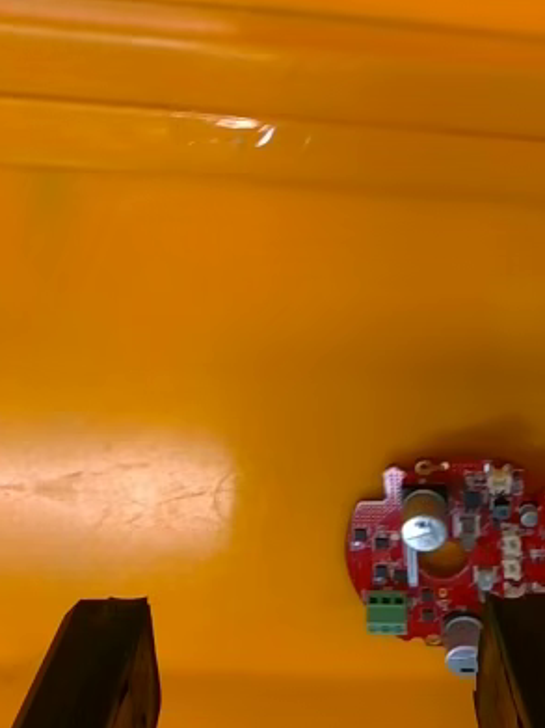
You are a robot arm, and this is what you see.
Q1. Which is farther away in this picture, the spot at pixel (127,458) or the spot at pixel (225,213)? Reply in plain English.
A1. The spot at pixel (127,458), by depth.

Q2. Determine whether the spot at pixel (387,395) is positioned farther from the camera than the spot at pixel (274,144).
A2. Yep

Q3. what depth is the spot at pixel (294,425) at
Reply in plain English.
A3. That's 27 centimetres.

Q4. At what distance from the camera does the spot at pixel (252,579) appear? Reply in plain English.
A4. It's 30 centimetres away.

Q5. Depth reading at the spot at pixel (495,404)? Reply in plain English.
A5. 26 centimetres.

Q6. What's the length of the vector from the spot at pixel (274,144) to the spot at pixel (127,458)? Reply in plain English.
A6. Close to 15 centimetres.

